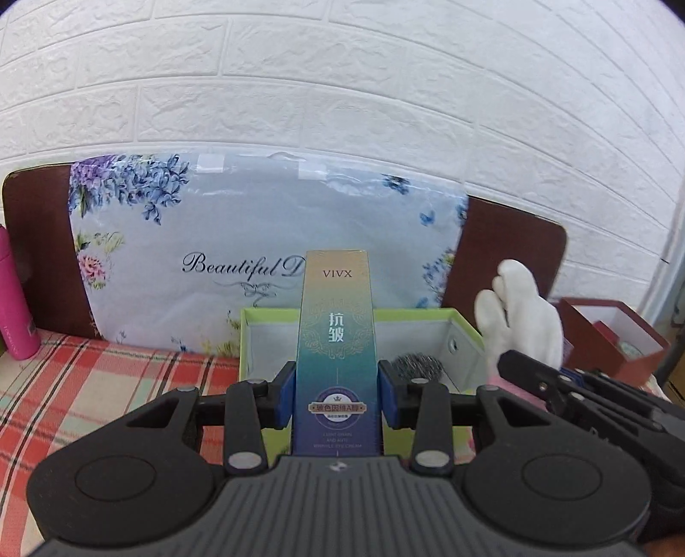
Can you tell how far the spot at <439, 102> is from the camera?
308mm
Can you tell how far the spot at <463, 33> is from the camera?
262mm
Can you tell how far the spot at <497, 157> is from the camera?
348mm
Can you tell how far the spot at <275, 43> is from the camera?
254mm
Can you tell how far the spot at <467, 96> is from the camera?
305mm
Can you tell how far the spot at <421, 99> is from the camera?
304mm
